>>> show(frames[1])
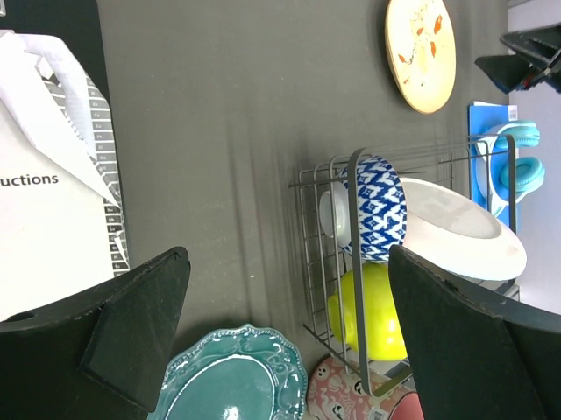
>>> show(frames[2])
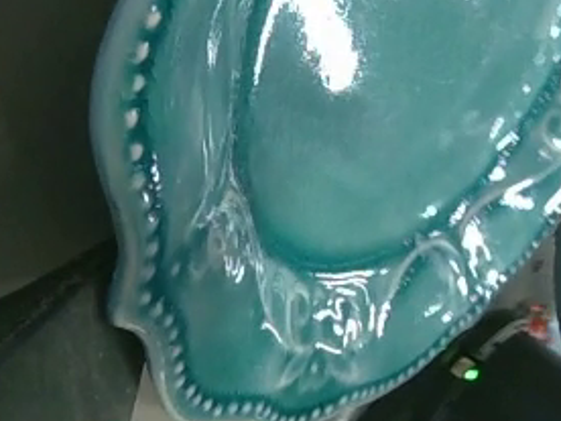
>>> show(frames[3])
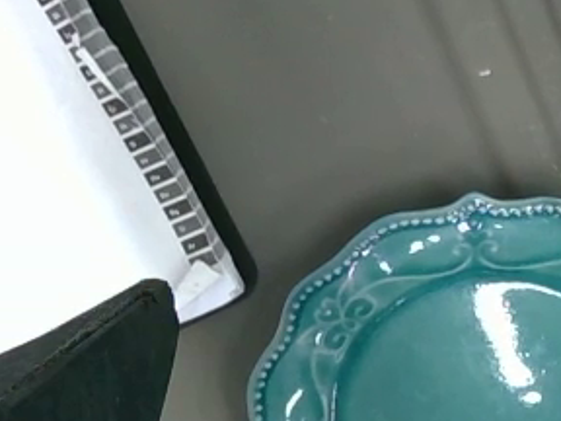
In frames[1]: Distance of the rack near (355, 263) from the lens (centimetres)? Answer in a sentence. The photo places the rack near (355, 263) at a depth of 31 centimetres.
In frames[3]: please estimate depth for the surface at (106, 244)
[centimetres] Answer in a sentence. Along the camera's viewing axis, the surface at (106, 244) is 32 centimetres out.
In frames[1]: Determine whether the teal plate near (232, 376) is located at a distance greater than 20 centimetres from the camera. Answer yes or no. yes
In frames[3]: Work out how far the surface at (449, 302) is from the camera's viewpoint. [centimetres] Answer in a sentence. Looking through the camera, the surface at (449, 302) is about 31 centimetres away.
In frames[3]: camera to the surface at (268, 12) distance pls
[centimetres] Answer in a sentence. The depth of the surface at (268, 12) is 31 centimetres.
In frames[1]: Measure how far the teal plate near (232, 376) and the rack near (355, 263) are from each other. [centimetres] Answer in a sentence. The 3D distance between the teal plate near (232, 376) and the rack near (355, 263) comes to 18 centimetres.
